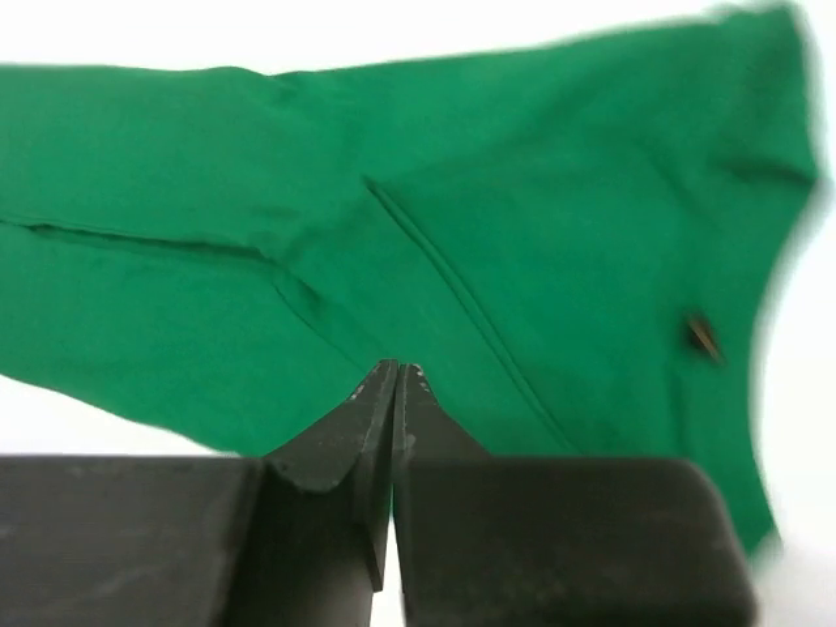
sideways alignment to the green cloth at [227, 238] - 99 mm left
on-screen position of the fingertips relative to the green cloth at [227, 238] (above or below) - below
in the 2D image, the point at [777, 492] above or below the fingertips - below
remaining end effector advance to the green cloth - 129 mm
